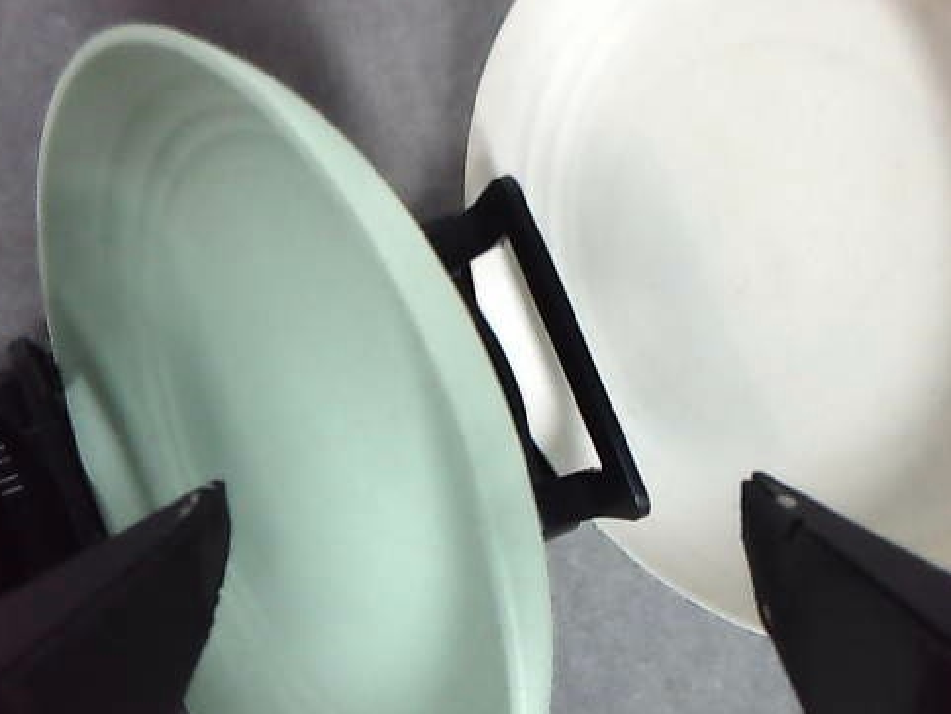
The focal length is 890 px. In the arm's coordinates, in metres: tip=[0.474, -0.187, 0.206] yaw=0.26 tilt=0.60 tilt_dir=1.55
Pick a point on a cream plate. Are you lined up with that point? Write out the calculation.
Cream plate: pixel (787, 208)
Going straight down, the gripper lands at: (476, 507)
Offset right in the image: about 0.099 m
Offset up in the image: about 0.082 m
Image right, in the arm's axes = (cos(yaw), sin(yaw)) = (cos(0.26), sin(0.26)) = (0.966, 0.257)
Image up, in the arm's axes = (-sin(yaw), cos(yaw)) = (-0.257, 0.966)
Move = offset right * image right + offset up * image up = 0.099 * (0.966, 0.257) + 0.082 * (-0.257, 0.966) = (0.075, 0.105) m
Goal = tip + move = (0.474, -0.187) + (0.075, 0.105) = (0.549, -0.082) m
Distance to move = sqrt(0.075^2 + 0.105^2) = 0.129 m
Lined up (within 0.02 m)? 0.129 >= 0.02, so no
